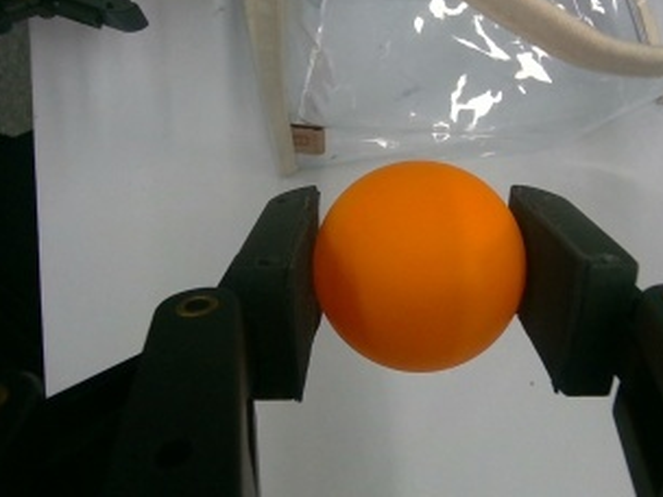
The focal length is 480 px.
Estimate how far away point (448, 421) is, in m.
0.272
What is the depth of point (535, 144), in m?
0.290
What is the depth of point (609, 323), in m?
0.078
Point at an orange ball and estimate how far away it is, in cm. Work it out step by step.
Location: (417, 249)
Edges: (315, 267), (524, 267)
Apparent size = 524 - 315 = 209 px
Actual size ≈ 4.1 cm
Depth = focal length * actual size / apparent size = 480 * 4.1 / 209 = 9.4 cm
